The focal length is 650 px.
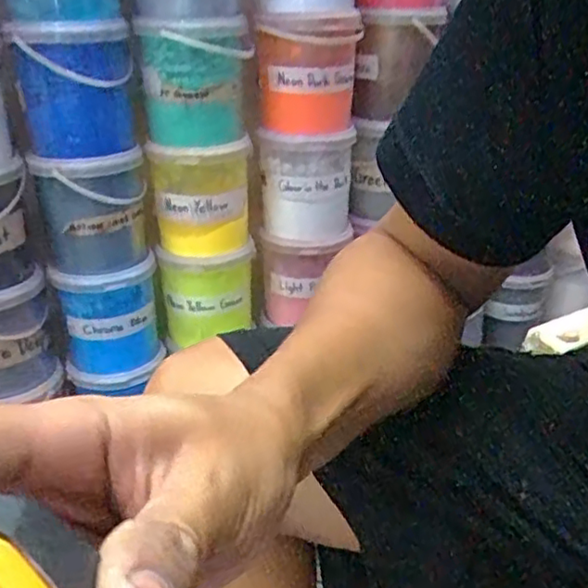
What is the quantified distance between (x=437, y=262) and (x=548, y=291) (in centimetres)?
20.3

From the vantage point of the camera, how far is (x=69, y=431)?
0.171 metres

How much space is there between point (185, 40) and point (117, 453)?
0.804m

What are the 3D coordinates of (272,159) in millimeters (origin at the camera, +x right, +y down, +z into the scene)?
(-33, -206, 996)

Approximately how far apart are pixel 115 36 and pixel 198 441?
0.798 m

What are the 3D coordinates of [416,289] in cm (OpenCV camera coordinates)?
(6.8, -0.2, 35.9)

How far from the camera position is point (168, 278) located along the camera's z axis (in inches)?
40.25

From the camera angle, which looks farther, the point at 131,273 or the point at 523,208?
the point at 131,273

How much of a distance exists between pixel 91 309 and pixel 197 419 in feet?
2.597

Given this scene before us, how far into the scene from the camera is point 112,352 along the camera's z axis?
1.003 metres

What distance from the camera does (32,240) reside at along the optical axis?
0.893 m

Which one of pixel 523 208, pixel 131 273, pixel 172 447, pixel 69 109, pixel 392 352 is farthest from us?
pixel 131 273

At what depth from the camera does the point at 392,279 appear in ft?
1.141

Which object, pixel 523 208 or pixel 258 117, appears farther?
pixel 258 117

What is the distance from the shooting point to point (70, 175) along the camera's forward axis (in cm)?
87.7

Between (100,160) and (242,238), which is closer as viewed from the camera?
(100,160)

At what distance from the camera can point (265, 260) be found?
3.435ft

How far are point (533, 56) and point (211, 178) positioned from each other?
26.26 inches

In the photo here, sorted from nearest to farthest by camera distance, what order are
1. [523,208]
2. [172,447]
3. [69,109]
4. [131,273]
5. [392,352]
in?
[172,447], [392,352], [523,208], [69,109], [131,273]

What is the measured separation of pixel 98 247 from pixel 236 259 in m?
0.214

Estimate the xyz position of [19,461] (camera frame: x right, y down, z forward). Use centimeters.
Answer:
(-6.8, 4.2, 16.3)

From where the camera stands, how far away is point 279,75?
3.074ft

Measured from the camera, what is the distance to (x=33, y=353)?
94.9 cm
